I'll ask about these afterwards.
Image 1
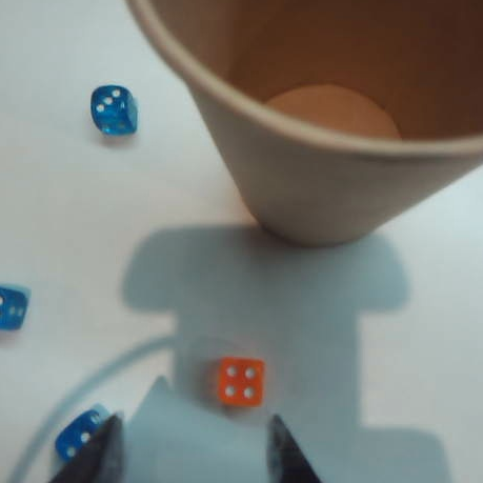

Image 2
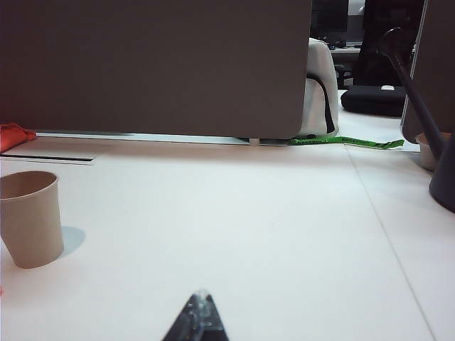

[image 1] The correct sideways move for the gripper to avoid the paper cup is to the left.
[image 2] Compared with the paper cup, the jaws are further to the right in the image.
